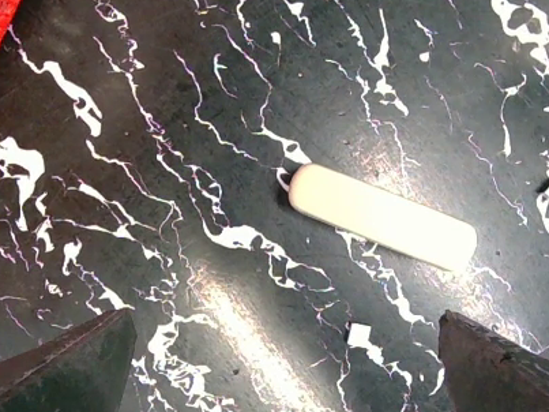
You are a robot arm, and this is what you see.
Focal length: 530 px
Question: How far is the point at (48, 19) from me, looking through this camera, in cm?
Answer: 33.0 cm

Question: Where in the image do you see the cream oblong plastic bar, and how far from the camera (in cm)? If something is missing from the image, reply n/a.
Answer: (383, 214), 28.2 cm

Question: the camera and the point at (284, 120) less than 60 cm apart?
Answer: yep

